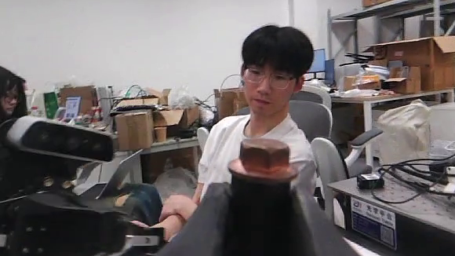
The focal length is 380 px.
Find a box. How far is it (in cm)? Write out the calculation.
Position in the image: (135, 126)
Edges: (132, 111), (137, 149)
Span in pixels = sqrt((137 - 132)^2 + (149 - 111)^2) = 38 px
True span: about 21.8 cm
Distance = focal length * true span / span in pixels = 380 * 21.8 / 38 = 218.0 cm
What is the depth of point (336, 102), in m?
3.700
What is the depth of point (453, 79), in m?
3.779
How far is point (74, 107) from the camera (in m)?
2.665
